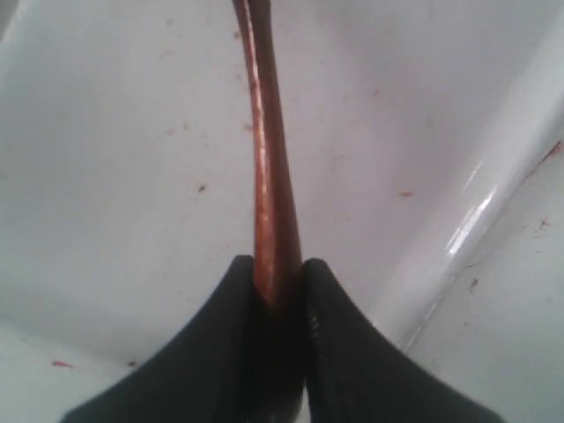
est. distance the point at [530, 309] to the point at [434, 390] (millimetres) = 146
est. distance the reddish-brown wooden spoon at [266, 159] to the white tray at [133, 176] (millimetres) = 61
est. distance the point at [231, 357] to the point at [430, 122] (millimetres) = 121
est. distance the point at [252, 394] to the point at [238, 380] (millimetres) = 23
